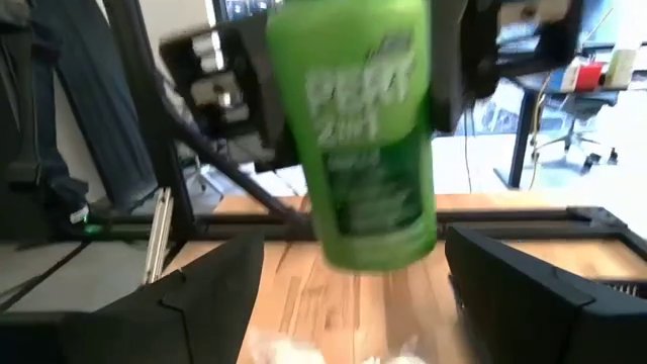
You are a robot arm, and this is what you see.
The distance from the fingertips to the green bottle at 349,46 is 61mm.
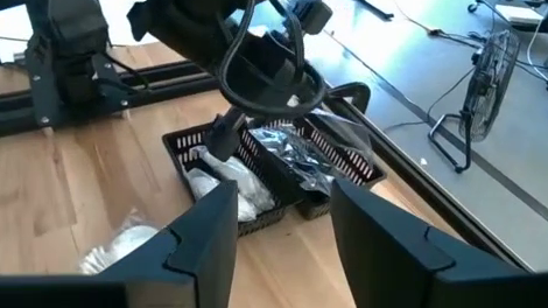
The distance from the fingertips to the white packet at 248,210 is 295mm.
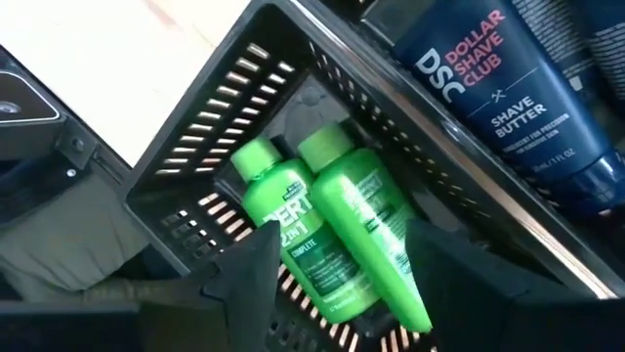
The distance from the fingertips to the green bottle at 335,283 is 44mm.
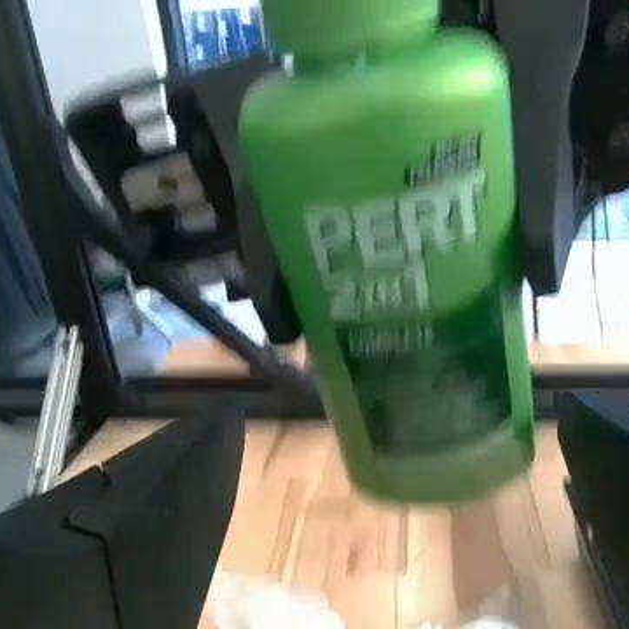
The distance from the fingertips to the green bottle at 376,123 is 57mm.
